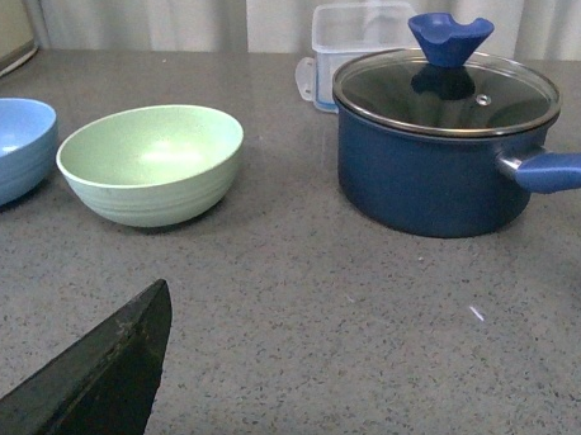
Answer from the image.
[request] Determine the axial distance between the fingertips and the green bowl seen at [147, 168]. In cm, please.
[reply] I'd say 30.3 centimetres.
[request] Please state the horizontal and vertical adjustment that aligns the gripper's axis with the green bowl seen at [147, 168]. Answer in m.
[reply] It's 0.163 metres left and 0.137 metres down.
